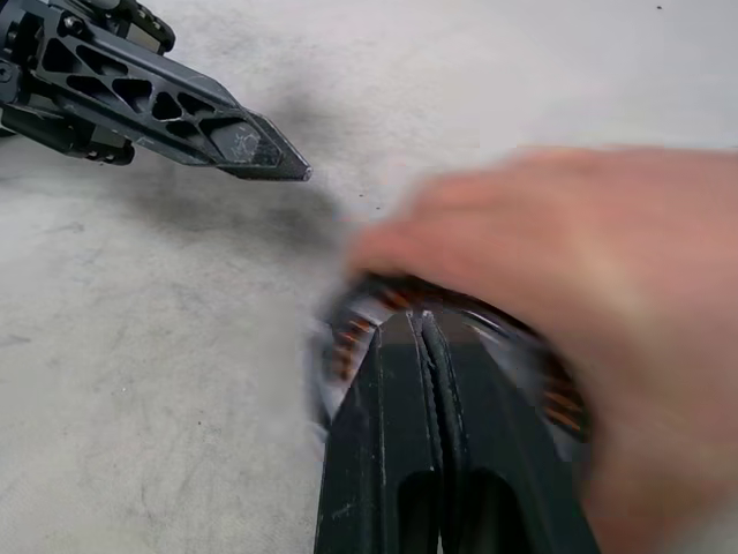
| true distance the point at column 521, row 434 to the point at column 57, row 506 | 15.2 cm |
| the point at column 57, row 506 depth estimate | 14.3 cm |
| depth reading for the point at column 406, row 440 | 6.0 cm |
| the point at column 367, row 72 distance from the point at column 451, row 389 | 23.8 cm |
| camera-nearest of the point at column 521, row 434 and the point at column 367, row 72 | the point at column 521, row 434 |
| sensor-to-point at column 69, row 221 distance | 20.1 cm |
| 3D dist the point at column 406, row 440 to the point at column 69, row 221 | 20.1 cm |
